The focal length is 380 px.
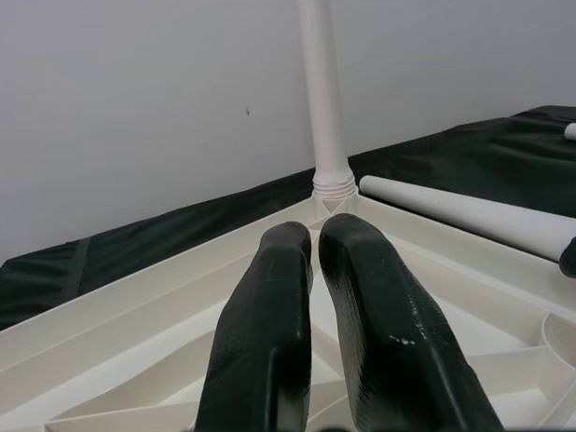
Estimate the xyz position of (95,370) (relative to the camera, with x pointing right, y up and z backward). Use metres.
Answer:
(-0.126, -0.101, -0.247)

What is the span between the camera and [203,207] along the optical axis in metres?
0.539

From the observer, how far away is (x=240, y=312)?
65 mm

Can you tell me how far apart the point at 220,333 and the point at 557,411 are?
18.1 cm

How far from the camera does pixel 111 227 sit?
546 mm

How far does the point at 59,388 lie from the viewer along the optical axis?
237mm

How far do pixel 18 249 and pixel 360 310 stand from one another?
599 millimetres

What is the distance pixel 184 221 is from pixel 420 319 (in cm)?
47.6

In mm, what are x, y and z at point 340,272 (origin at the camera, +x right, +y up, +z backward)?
(11, -12, -78)

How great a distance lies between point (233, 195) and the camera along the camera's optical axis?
558 millimetres

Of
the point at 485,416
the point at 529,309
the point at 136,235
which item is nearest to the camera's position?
the point at 485,416

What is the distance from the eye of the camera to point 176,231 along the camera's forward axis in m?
0.485

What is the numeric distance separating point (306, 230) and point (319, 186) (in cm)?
28.7

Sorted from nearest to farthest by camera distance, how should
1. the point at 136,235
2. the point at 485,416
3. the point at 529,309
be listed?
the point at 485,416 → the point at 529,309 → the point at 136,235

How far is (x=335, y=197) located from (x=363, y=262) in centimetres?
30.0

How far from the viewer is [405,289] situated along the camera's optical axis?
0.067 m

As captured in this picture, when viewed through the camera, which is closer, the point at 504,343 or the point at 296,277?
the point at 296,277

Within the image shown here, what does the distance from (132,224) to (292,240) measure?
50.1 cm

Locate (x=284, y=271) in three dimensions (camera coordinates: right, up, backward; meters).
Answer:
(-0.001, -0.010, -0.071)

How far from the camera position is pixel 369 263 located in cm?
7.1

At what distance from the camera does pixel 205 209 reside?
53.2 centimetres

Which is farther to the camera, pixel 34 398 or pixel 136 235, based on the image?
pixel 136 235
